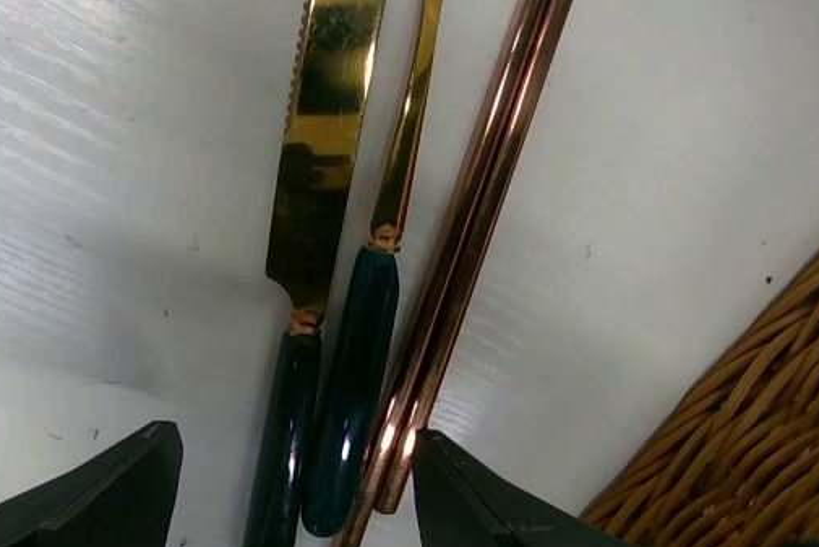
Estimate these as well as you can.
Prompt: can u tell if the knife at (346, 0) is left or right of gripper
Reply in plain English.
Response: From what I can see, right.

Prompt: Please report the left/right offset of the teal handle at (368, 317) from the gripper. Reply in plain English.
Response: 1.8 centimetres to the right or so.

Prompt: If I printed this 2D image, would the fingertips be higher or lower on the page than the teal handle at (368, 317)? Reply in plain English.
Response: In the 2D image, the fingertips appear lower than the teal handle at (368, 317).

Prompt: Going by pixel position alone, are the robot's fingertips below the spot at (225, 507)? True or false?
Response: False.

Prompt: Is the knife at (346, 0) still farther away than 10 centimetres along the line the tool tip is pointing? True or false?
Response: False.

